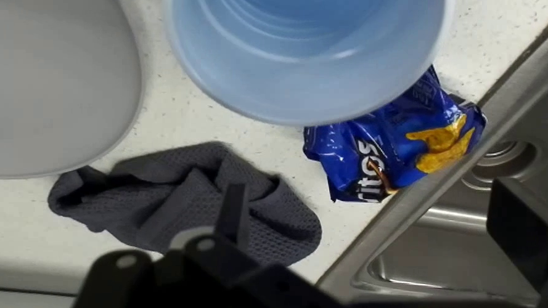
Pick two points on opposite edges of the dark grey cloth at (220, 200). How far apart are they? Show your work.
Actual size ≈ 21.7 cm
Edges: (55, 183), (311, 210)
Size in pixels = √((311 − 55)² + (210 − 183)²) = 257 px
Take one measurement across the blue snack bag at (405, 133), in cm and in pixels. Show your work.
Actual size ≈ 11.2 cm
Edges: (326, 172), (469, 102)
Size in pixels = √((469 − 326)² + (172 − 102)²) = 159 px
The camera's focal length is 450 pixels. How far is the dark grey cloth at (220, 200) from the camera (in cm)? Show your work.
Distance from the camera = focal length × actual size ÷ size in pixels = 450 × 21.7 ÷ 257 = 38.0 cm
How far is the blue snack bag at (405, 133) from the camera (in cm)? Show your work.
Distance from the camera = focal length × actual size ÷ size in pixels = 450 × 11.2 ÷ 159 = 31.7 cm
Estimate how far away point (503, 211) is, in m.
0.15
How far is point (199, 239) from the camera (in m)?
0.12
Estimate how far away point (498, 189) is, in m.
0.15
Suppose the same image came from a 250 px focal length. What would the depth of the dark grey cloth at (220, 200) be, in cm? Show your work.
Distance from the camera = focal length × actual size ÷ size in pixels = 250 × 21.7 ÷ 257 = 21.1 cm
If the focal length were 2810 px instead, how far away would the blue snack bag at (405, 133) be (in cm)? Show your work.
Distance from the camera = focal length × actual size ÷ size in pixels = 2810 × 11.2 ÷ 159 = 197.9 cm
